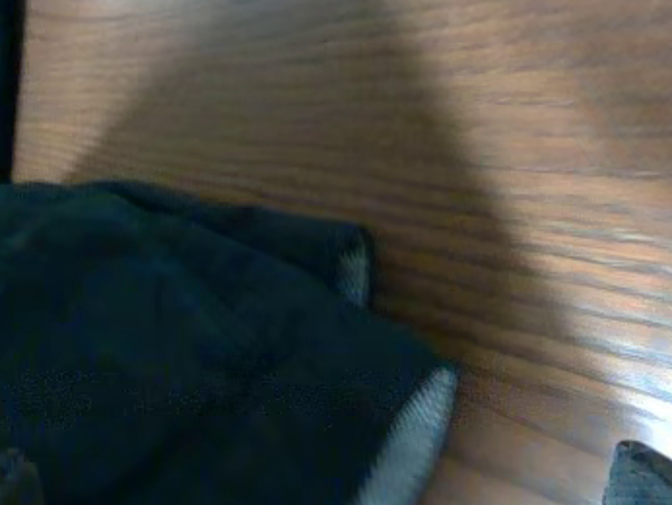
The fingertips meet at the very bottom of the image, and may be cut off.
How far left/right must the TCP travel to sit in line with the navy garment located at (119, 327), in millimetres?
left: 57 millimetres

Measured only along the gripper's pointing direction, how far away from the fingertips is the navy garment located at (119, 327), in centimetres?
around 8.3 centimetres

